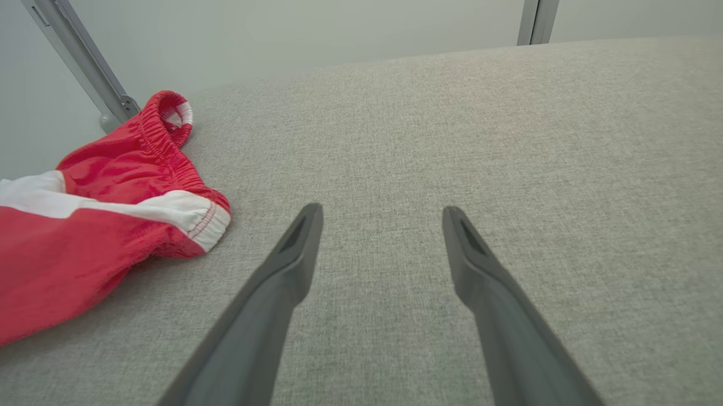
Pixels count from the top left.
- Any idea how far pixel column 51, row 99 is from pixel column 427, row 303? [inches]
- The real-world distance between pixel column 51, row 99 and pixel column 427, row 303 is approximately 30 inches.
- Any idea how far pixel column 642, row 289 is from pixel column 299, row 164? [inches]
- The real-world distance between pixel column 642, row 289 and pixel column 299, row 164 is approximately 8 inches.
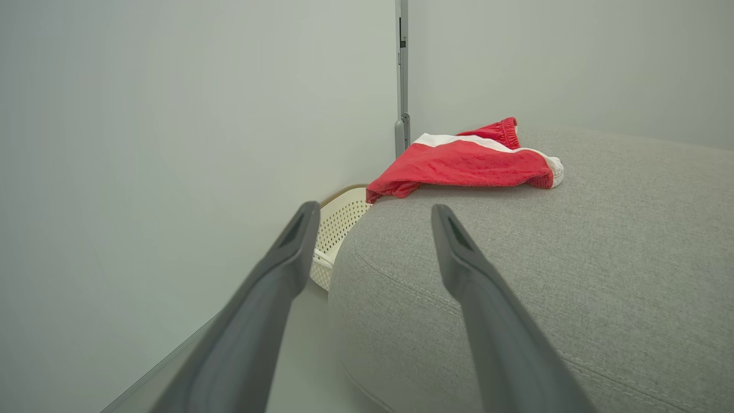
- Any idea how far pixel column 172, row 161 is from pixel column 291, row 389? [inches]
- The real-world distance between pixel column 172, row 161 and pixel column 291, row 389 is approximately 16 inches.
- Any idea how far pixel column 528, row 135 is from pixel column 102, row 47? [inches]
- The real-world distance between pixel column 528, row 135 and pixel column 102, row 47 is approximately 25 inches.
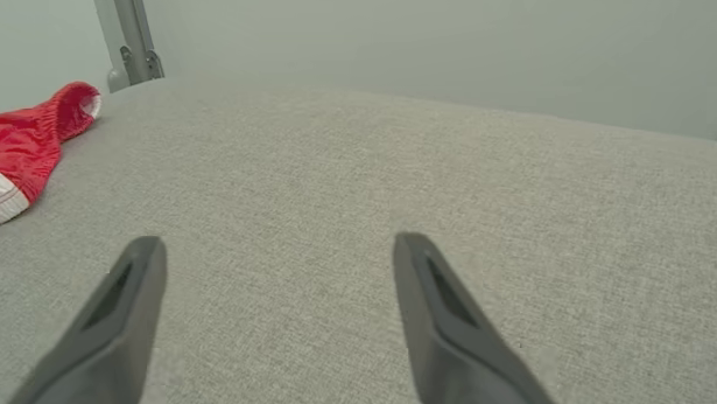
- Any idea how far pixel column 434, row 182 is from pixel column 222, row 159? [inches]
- The real-world distance between pixel column 434, row 182 and pixel column 222, row 159 is approximately 6 inches.
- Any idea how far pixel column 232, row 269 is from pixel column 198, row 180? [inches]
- The real-world distance between pixel column 232, row 269 and pixel column 198, row 180 is approximately 4 inches.
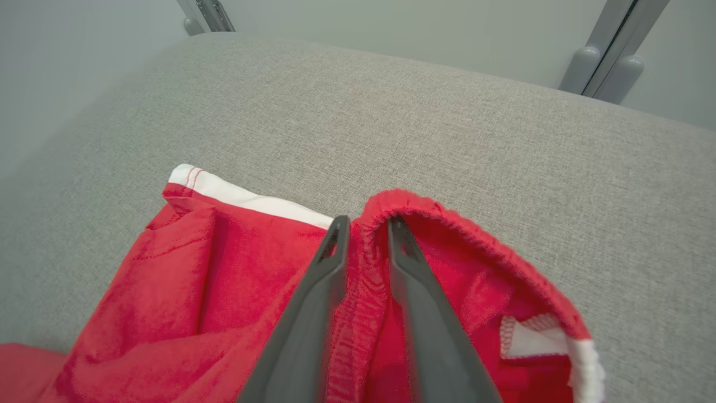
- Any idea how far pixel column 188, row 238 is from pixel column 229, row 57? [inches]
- The real-world distance between pixel column 188, row 238 and pixel column 229, row 57 is approximately 11 inches.
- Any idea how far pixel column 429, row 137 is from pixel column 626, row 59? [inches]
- The real-world distance between pixel column 429, row 137 and pixel column 626, row 59 is approximately 19 inches.
